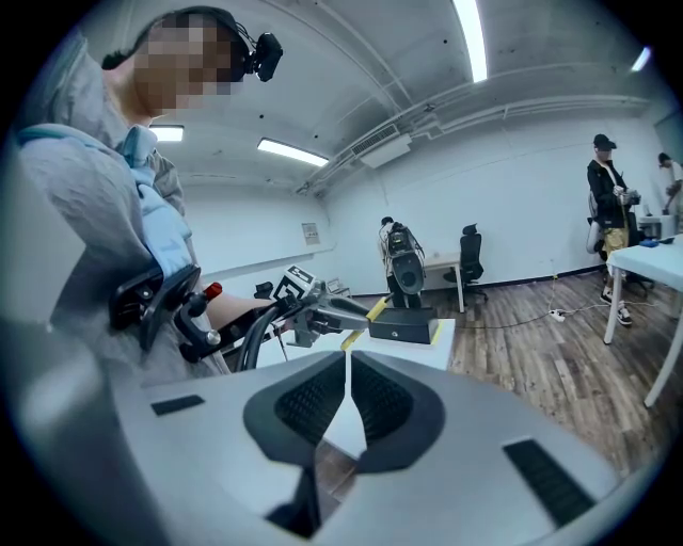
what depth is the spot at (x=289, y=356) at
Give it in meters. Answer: 0.650
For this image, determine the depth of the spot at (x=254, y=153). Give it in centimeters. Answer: 216.3
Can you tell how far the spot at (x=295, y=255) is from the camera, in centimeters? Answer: 344.5
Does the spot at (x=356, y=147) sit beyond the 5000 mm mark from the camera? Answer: Nope
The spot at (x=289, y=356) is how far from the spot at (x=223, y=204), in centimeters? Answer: 308.6
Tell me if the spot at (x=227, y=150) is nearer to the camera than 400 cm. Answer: Yep
